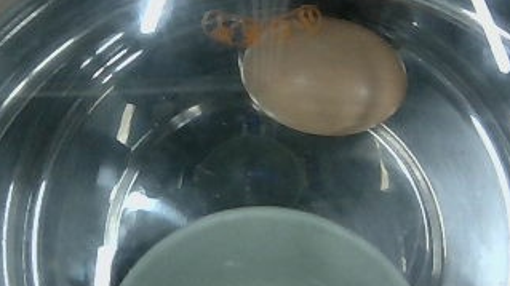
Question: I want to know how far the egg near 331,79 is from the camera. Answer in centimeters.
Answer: I'd say 25 centimeters.

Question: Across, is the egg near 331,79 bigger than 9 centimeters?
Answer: no

